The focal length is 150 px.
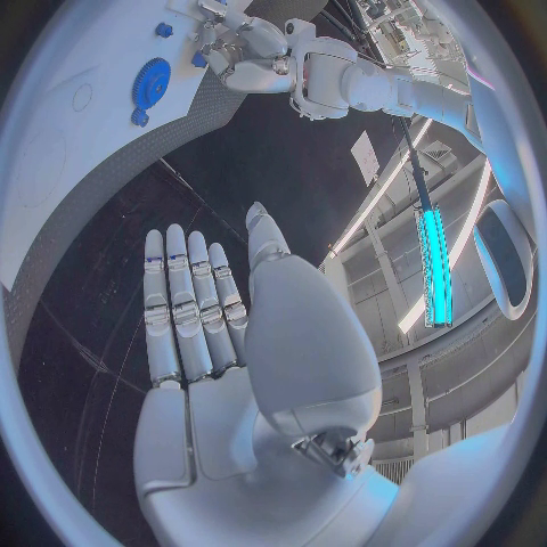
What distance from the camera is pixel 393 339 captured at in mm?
1897

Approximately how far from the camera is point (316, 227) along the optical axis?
3.657 ft

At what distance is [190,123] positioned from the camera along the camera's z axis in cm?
28.9

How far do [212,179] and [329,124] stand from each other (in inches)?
32.21

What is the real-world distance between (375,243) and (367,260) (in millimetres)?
404

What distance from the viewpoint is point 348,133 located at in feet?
2.74

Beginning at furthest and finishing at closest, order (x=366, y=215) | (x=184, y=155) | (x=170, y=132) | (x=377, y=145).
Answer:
(x=366, y=215)
(x=377, y=145)
(x=184, y=155)
(x=170, y=132)

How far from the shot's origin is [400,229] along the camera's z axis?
88.40 inches

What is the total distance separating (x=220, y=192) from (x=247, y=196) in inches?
6.82

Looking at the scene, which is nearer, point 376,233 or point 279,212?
point 279,212

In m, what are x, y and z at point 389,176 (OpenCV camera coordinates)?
(1.935, -1.249, 1.854)

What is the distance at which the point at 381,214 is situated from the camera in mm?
2363

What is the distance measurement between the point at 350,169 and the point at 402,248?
2.14 meters

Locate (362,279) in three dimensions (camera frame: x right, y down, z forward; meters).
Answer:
(1.765, 0.111, 2.589)

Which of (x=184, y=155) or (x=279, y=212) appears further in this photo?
(x=279, y=212)

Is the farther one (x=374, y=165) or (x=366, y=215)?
(x=366, y=215)

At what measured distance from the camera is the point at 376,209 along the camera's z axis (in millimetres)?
2337

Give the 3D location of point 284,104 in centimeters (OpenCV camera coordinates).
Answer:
(8.9, -80.3, 70.5)

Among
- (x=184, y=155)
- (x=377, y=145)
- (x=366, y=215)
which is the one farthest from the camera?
(x=366, y=215)

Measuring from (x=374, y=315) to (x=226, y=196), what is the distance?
2.71 meters

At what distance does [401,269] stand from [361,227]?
37.76 inches

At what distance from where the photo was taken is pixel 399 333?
5.954 feet

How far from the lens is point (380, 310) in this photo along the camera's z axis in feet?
7.30
